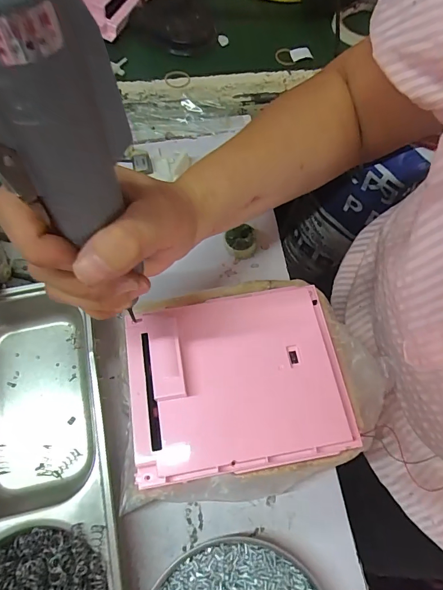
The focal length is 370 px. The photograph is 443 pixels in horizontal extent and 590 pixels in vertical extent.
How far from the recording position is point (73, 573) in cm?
24.0

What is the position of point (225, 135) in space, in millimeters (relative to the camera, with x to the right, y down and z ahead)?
(5, -190, 444)

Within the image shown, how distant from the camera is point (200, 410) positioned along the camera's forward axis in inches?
10.53

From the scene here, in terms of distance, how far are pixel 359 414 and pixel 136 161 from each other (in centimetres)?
32.8

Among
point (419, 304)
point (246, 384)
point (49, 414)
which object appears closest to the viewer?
point (419, 304)

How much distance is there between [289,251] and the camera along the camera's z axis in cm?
102.0

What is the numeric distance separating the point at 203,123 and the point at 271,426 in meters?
0.34

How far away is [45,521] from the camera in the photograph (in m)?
0.25

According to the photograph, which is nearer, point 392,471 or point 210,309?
point 210,309

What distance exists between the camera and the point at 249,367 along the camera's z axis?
0.28 m

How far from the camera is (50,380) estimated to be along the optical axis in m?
0.32

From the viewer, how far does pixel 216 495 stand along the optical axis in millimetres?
268

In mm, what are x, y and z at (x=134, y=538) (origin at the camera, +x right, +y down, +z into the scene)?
(-66, 183, 282)

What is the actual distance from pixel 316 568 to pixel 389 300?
20.8 cm

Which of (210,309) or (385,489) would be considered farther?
(385,489)

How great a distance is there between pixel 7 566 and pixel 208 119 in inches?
17.56

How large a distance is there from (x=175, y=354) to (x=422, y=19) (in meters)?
0.26

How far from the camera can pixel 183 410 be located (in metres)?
0.27

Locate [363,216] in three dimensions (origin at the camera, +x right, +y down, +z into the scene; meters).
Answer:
(0.282, -0.157, 0.744)

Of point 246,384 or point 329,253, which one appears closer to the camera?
point 246,384

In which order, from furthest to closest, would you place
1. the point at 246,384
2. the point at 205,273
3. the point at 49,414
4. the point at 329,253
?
the point at 329,253, the point at 205,273, the point at 49,414, the point at 246,384

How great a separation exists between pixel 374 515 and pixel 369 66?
381mm

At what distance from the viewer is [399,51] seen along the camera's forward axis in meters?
0.24
